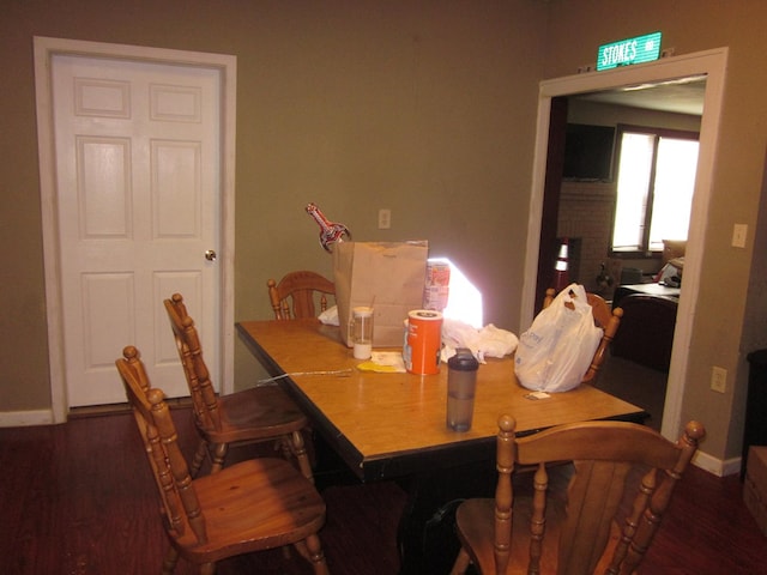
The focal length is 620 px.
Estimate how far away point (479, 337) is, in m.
2.125
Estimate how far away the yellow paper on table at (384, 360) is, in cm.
195.3
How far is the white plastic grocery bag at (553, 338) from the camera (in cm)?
177.7
